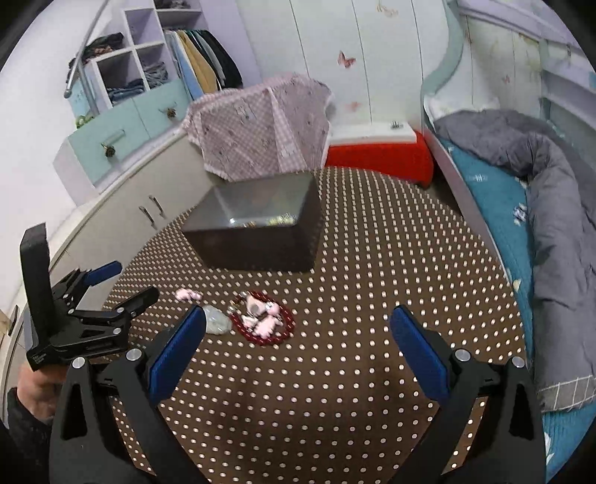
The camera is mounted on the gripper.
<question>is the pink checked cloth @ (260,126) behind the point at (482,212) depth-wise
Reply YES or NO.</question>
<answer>YES.</answer>
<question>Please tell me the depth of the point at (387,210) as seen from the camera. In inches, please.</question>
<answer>11</answer>
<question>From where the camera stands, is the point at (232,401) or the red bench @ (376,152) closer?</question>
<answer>point at (232,401)</answer>
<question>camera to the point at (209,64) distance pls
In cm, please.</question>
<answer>100</answer>
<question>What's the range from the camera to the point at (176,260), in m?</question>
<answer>0.31</answer>
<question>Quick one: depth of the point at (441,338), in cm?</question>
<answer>7</answer>
